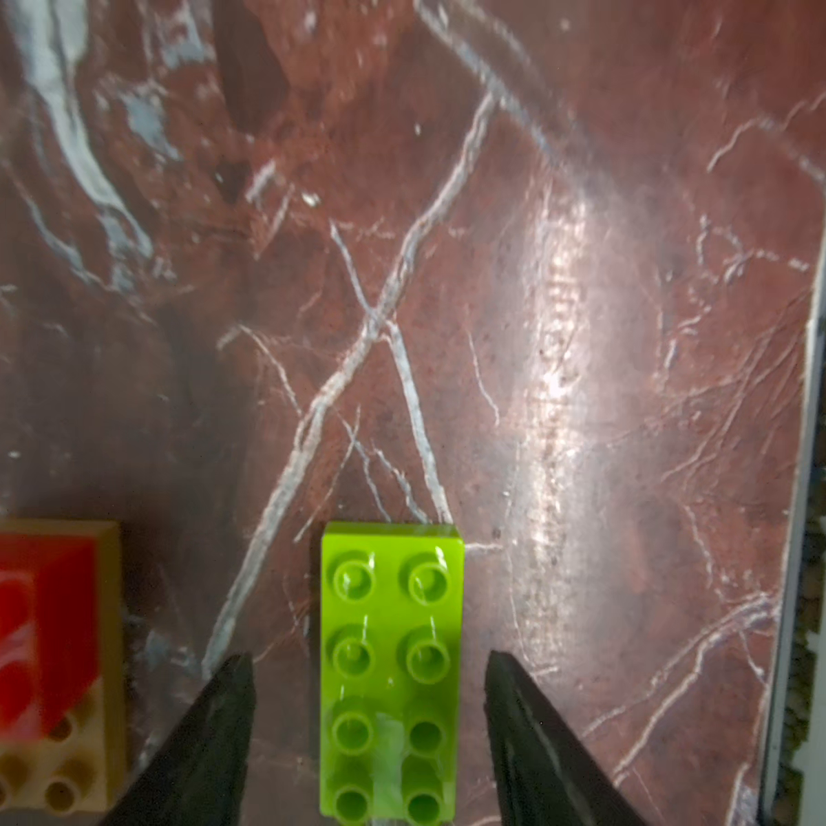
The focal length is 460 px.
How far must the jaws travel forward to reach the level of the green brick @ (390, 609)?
Approx. 1.2 cm.
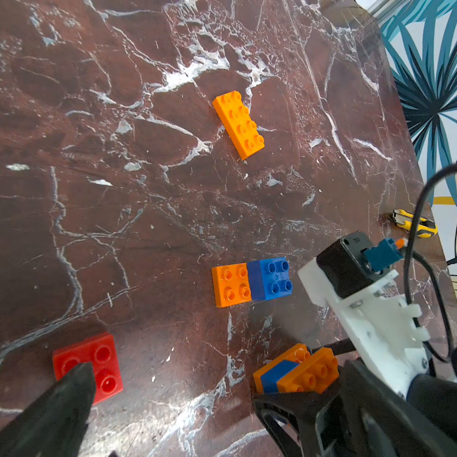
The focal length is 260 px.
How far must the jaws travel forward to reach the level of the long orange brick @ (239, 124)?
Approx. 22.0 cm.
